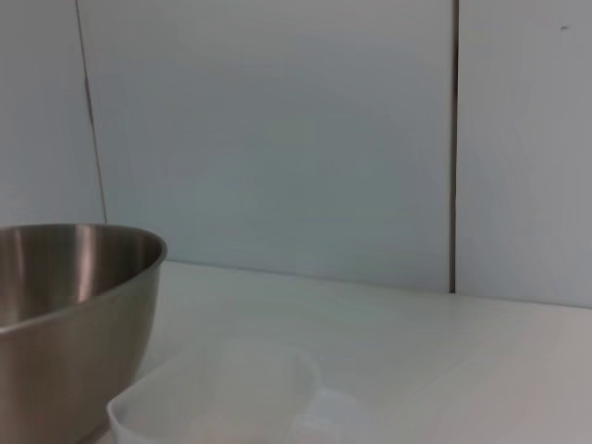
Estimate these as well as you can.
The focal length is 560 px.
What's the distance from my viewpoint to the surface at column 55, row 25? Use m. It's 0.625 m away.
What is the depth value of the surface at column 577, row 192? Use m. 0.430 m.
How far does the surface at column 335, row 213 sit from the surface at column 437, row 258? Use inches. Around 4.0 in, point to point.
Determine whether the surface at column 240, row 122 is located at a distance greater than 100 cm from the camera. No.
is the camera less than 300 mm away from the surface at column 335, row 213 No.
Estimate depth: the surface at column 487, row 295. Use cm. 48.2 cm from the camera.
